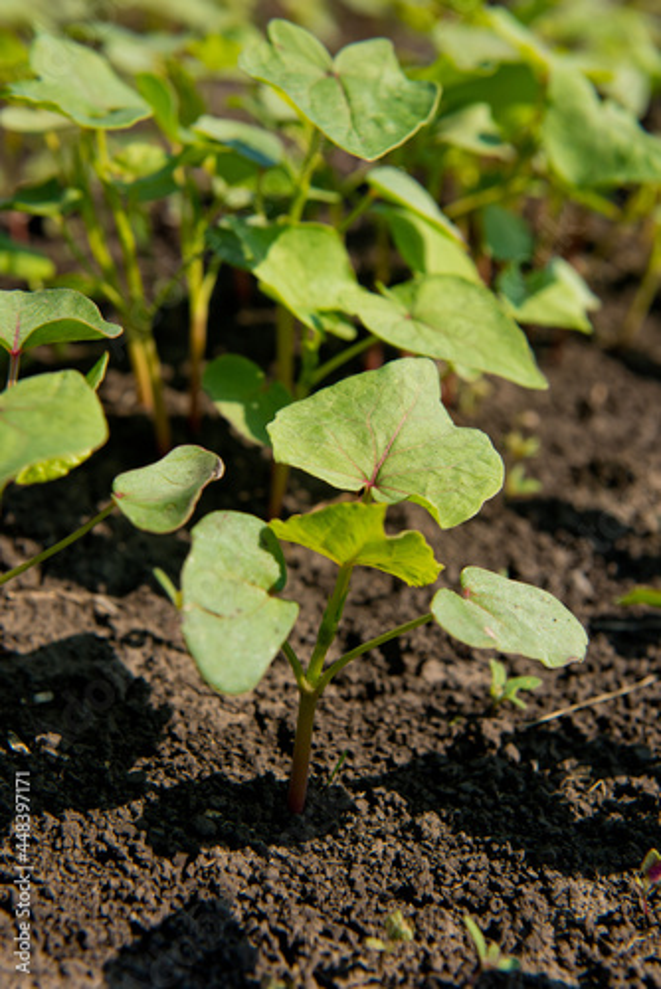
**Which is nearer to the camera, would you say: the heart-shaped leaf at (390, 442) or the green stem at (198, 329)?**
heart-shaped leaf

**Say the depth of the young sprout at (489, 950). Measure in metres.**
0.288

